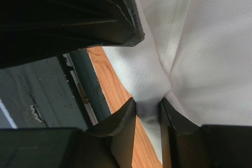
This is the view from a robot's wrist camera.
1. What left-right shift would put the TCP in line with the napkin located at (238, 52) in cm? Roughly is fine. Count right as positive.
+8
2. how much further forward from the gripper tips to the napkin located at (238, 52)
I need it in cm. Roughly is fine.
2
